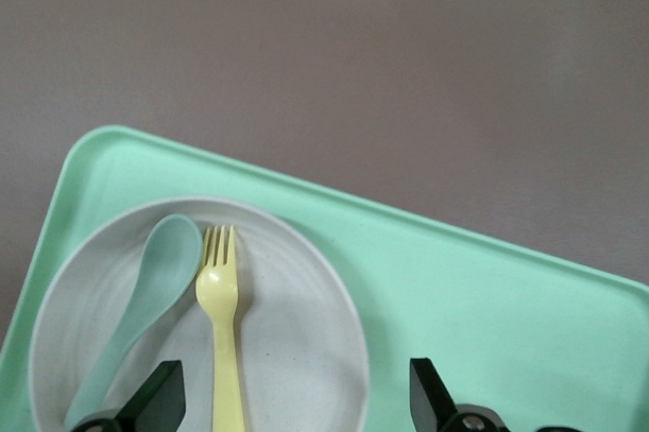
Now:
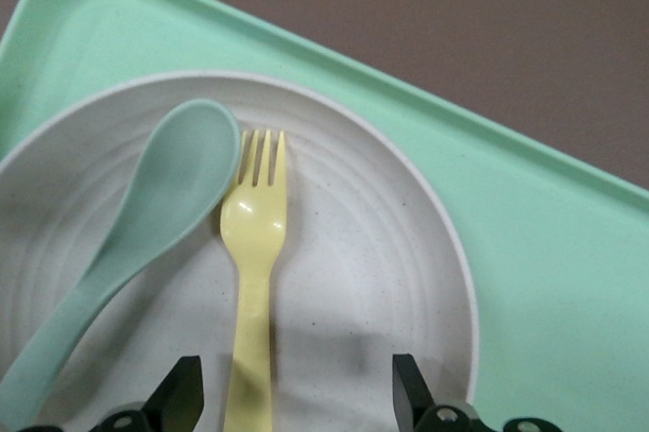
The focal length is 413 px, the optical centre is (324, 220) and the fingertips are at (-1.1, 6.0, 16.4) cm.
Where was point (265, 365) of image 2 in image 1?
[233, 385]
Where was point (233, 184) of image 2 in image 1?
[201, 265]
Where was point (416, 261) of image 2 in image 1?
[331, 305]
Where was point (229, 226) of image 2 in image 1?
[204, 292]
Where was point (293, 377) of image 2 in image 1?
[257, 393]
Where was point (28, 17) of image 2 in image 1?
[70, 169]
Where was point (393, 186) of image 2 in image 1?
[306, 255]
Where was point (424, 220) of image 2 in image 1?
[327, 277]
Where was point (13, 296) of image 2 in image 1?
[73, 351]
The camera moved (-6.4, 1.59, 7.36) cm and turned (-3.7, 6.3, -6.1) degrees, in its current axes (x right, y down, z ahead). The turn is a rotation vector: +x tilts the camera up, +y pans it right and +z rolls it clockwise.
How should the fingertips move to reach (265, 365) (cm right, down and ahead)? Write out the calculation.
Same point in image 1: (233, 385)
Lens distortion: small
With the camera's turn undone = (233, 385) rotated by (3.7, -6.3, 6.1) degrees = (171, 347)
Parallax in x = 171 - 265 = -94 px
Pixels from centre = 171 - 324 = -153 px
Depth = (focal length * move right - pixels from centre * move ahead) / parallax = (413 * (-6.4) - (-153) * 7.36) / (-94) = (-2643.2 - (-1126.08)) / (-94) = -1517.12 / (-94) = 16.1 cm
Right of the camera = (x - centre x) * depth / focal length = (265 - 324) * 16.1 / 413 = -2.3 cm
Down from the camera = (y - centre y) * depth / focal length = (365 - 220) * 16.1 / 413 = 5.7 cm
Offset = (right, down, depth) - fingertips = (-2.3, 5.7, 16.1) - (-1.1, 6.0, 16.4) = (-1.2, -0.3, -0.3) cm
Would closing now pinch that exact spot? yes
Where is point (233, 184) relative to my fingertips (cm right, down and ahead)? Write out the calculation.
Same point in image 1: (201, 265)
Lens distortion: small
With the camera's turn undone = (201, 265) rotated by (3.7, -6.3, 6.1) degrees = (147, 223)
Parallax in x = 147 - 233 = -86 px
Pixels from centre = 147 - 324 = -177 px
Depth = (focal length * move right - pixels from centre * move ahead) / parallax = (413 * (-6.4) - (-177) * 7.36) / (-86) = (-2643.2 - (-1302.72)) / (-86) = -1340.48 / (-86) = 15.6 cm
Right of the camera = (x - centre x) * depth / focal length = (233 - 324) * 15.6 / 413 = -3.4 cm
Down from the camera = (y - centre y) * depth / focal length = (184 - 220) * 15.6 / 413 = -1.4 cm
Offset = (right, down, depth) - fingertips = (-3.4, -1.4, 15.6) - (-1.1, 6.0, 16.4) = (-2.3, -7.4, -0.8) cm
Would closing now pinch that exact spot? no
